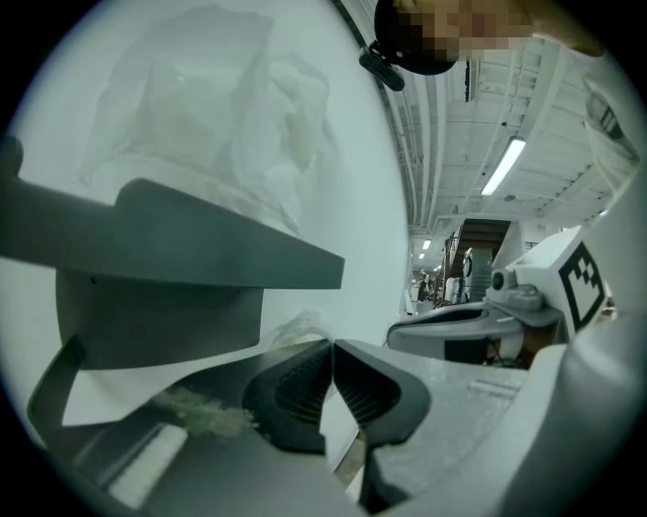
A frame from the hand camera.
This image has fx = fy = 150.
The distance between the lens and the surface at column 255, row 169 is 0.137 m.
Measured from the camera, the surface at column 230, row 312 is 0.126 m away.
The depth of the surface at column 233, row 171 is 0.117 m.
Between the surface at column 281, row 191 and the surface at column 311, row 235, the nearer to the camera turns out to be the surface at column 281, row 191.
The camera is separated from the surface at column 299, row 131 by 0.188 m.
